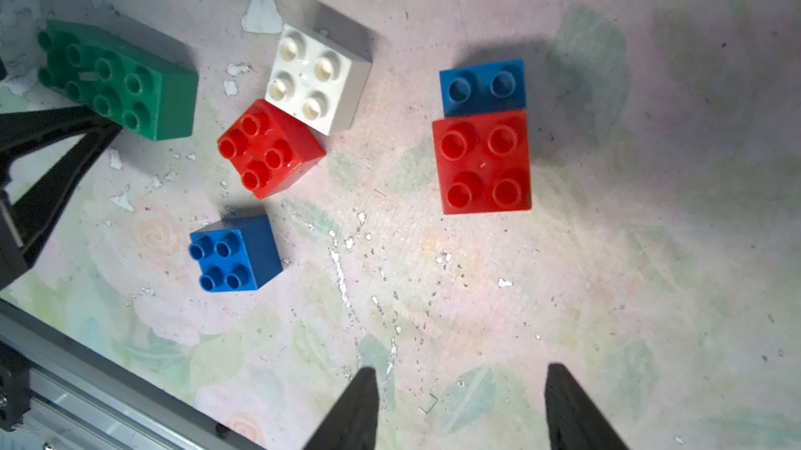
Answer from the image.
How far must the fingertips go to be at the blue brick at (233,252)? Reply in plain English. Distance from the fingertips to the blue brick at (233,252): 133 mm.
Report the depth value at the red square at (481,144). Reply in plain English. The red square at (481,144) sits 116 mm from the camera.
To aim at the red square at (481,144), must I shift up or down in what my camera sees? Reply in plain English. In the camera picture, the vertical way to aim at the red square at (481,144) is up.
